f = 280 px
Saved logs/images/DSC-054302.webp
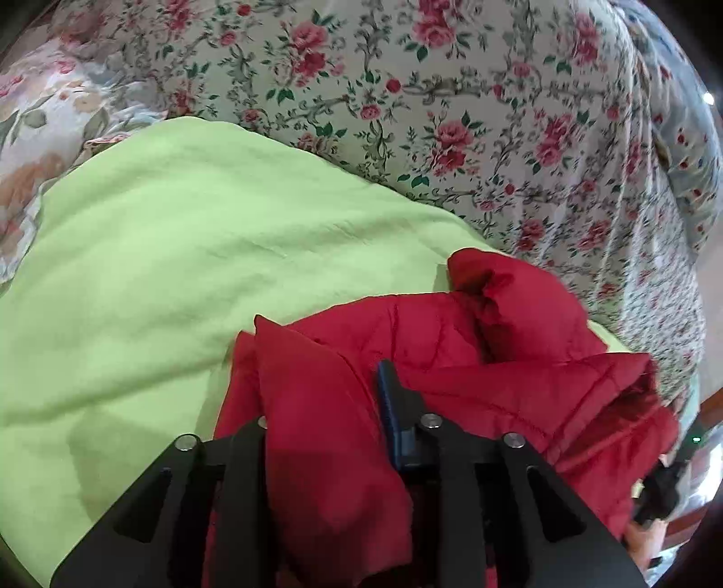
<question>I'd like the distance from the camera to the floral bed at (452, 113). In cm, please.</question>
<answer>18.4 centimeters</answer>
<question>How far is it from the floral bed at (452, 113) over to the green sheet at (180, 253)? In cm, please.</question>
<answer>23.3 centimeters</answer>
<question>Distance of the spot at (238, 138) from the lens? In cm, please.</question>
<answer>19.9 centimeters</answer>
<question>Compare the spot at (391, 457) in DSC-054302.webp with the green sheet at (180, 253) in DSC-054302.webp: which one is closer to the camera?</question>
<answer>The spot at (391, 457) in DSC-054302.webp</answer>
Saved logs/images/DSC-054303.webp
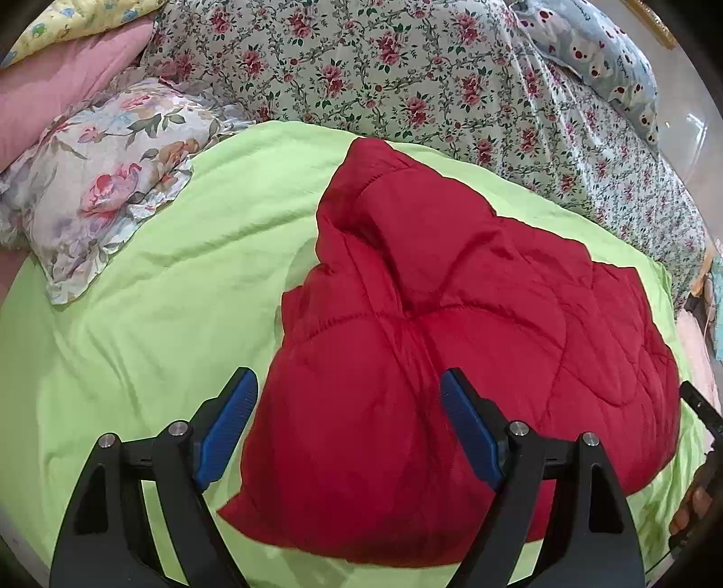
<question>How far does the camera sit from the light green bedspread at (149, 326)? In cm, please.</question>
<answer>21.5 centimeters</answer>
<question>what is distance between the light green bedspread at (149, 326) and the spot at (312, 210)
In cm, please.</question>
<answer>23.0 centimeters</answer>
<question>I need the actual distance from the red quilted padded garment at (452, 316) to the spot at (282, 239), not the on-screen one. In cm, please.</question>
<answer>21.2 centimeters</answer>
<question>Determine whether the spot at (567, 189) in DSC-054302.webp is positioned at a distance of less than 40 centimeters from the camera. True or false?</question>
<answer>True</answer>
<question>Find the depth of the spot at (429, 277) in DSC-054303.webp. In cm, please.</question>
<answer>17.0 centimeters</answer>
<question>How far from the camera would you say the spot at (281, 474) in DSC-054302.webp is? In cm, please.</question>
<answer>6.1 centimeters</answer>
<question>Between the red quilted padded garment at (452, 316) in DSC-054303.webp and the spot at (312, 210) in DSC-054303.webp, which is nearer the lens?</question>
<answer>The red quilted padded garment at (452, 316) in DSC-054303.webp</answer>
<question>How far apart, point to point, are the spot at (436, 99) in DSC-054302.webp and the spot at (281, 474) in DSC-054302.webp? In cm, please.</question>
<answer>25.2 centimeters</answer>
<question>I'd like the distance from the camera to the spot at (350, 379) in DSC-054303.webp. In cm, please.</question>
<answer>12.7 centimeters</answer>
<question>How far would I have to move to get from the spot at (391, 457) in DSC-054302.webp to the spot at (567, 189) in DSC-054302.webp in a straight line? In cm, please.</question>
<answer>30.1 centimeters</answer>
